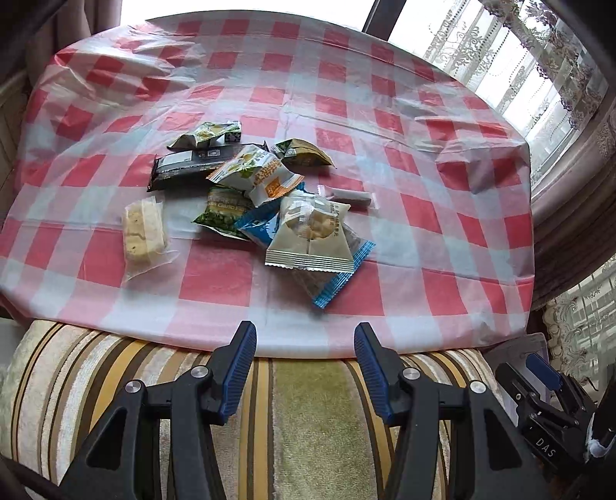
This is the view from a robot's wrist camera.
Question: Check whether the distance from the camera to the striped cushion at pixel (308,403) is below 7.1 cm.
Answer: No.

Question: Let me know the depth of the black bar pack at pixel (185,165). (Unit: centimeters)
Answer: 19.8 cm.

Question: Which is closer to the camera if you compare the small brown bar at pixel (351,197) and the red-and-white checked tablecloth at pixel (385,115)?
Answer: The small brown bar.

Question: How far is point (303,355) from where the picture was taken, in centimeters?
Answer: 15.8 cm.

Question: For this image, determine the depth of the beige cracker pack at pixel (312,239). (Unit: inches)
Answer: 6.7 in.

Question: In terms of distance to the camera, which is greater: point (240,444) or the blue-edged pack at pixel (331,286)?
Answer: The blue-edged pack at pixel (331,286).

